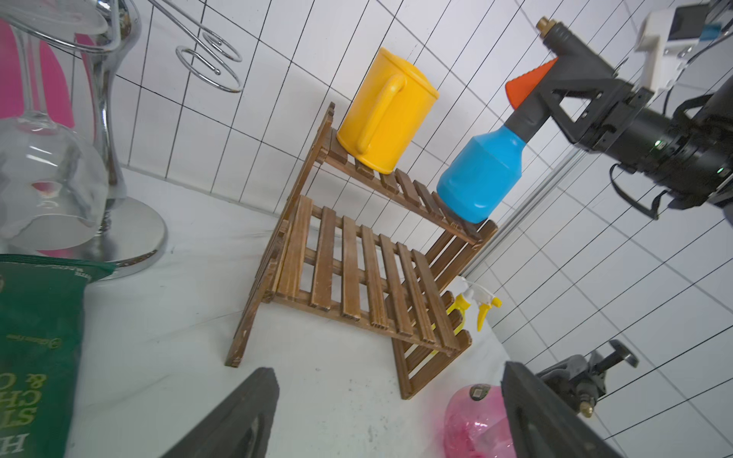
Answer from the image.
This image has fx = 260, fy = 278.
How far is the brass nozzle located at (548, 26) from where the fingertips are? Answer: about 37.6 centimeters
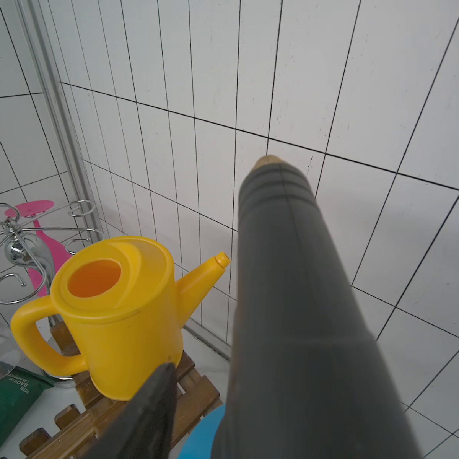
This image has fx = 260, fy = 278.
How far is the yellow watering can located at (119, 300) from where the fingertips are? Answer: about 14.3 centimeters
